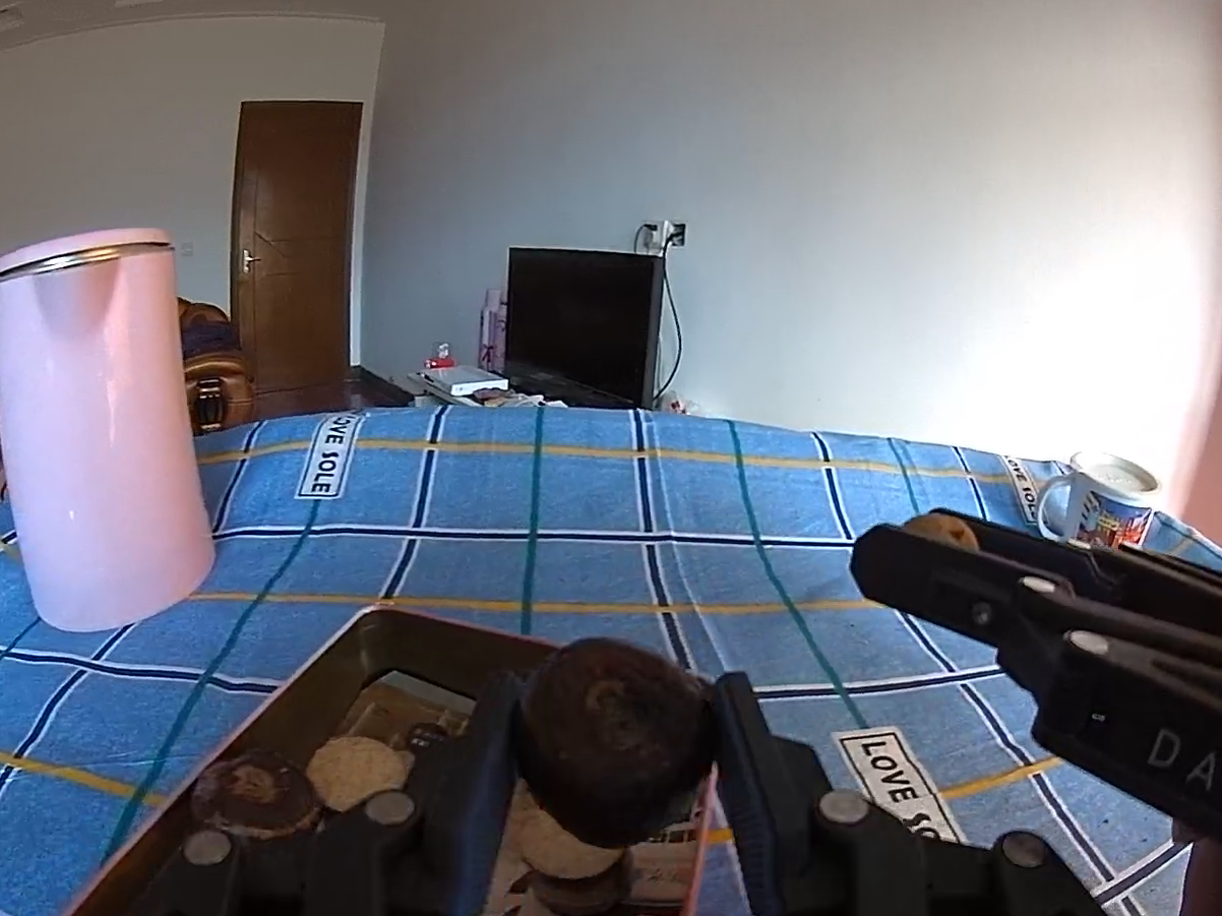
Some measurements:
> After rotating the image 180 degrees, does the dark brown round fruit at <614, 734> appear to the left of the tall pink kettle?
Yes.
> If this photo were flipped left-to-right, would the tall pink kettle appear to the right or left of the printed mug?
Right.
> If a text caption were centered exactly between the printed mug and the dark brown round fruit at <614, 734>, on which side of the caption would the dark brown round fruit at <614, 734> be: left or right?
Left.
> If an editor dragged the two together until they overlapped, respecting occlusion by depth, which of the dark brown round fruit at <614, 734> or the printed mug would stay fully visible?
The dark brown round fruit.
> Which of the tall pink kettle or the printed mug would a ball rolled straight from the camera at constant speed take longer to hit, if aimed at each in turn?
The printed mug.
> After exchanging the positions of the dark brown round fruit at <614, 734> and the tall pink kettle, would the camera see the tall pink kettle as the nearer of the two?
Yes.
